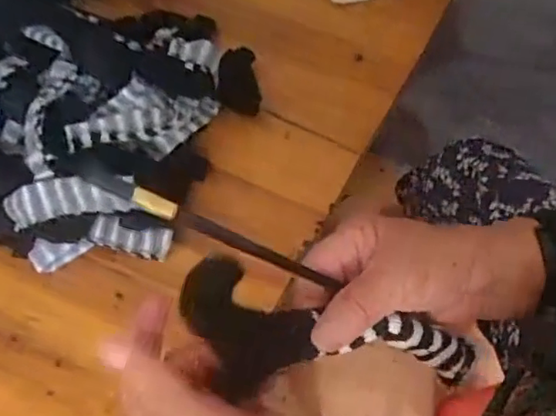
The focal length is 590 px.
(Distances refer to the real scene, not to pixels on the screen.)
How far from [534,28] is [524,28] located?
0.011 meters

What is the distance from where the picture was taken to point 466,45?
76.7 centimetres

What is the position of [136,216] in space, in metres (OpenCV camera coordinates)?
(-0.128, 0.012, 0.594)

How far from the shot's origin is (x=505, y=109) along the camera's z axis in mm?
825

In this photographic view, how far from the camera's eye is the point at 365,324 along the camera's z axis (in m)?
0.303

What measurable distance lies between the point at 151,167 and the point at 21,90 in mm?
167

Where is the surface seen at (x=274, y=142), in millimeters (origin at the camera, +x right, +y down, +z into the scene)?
(1, -67, 644)

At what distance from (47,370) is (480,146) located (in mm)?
473

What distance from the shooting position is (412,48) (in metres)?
0.677

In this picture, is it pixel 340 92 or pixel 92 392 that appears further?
pixel 340 92

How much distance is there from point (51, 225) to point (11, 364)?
0.435 feet

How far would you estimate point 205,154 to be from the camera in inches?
24.93

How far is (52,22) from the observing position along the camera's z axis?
691 mm

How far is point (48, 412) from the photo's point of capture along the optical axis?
1.808ft

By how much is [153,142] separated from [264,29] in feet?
0.646

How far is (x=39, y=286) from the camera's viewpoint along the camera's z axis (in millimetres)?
604

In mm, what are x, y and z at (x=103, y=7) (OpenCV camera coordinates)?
(-185, -220, 746)

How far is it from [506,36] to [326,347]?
1.906ft

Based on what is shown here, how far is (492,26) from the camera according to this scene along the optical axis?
0.726 metres

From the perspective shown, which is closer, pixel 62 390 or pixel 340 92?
pixel 62 390
